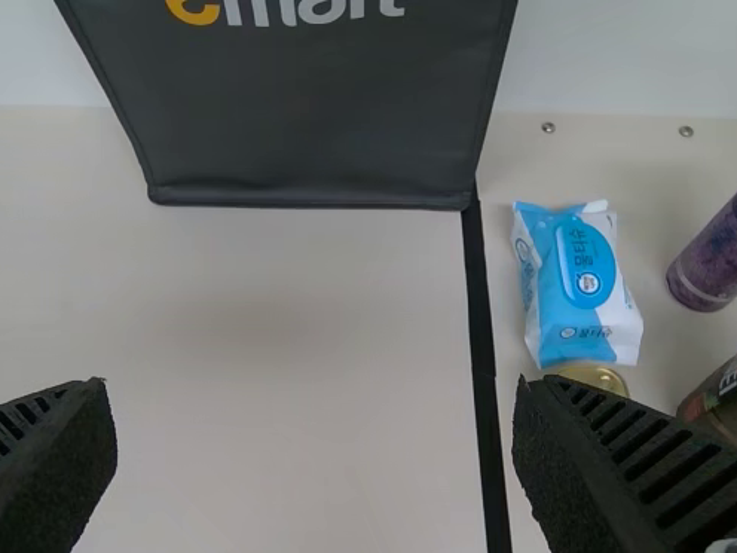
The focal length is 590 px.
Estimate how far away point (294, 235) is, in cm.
52.9
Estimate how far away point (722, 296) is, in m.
0.476
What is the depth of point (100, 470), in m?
0.108
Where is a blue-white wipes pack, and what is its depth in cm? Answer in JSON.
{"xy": [584, 318], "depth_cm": 44.5}
